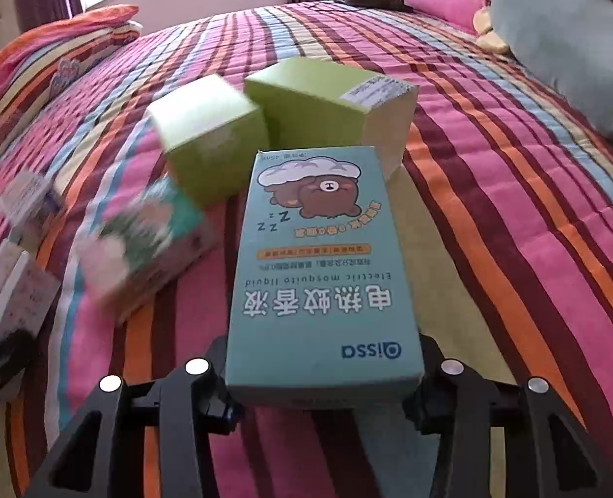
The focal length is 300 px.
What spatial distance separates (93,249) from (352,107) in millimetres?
147

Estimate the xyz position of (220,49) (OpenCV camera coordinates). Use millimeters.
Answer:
(-152, -334, 419)

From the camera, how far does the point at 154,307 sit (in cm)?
13.3

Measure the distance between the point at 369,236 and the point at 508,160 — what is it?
0.17 meters

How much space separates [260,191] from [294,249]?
0.03m

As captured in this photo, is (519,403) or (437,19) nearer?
(519,403)

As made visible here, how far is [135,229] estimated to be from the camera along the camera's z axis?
0.443 feet

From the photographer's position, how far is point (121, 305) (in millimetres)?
123

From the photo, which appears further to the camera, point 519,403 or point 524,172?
point 524,172

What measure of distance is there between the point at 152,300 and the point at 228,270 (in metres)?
0.04

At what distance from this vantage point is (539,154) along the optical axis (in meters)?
0.19

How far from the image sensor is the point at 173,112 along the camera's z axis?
0.16 metres

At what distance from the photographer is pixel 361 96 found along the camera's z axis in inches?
5.11

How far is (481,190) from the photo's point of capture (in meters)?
0.17

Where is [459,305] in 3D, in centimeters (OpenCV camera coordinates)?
(6.8, 2.6, 12.2)

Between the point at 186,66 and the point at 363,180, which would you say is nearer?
the point at 363,180

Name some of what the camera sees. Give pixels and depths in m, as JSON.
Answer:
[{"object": "smaller cube", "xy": [208, 138], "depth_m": 0.142}, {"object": "blurred green-and-pink box", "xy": [147, 241], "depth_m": 0.131}, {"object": "teal rectangular carton", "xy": [321, 275], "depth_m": 0.083}]

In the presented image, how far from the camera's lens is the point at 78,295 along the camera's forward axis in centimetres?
13.8
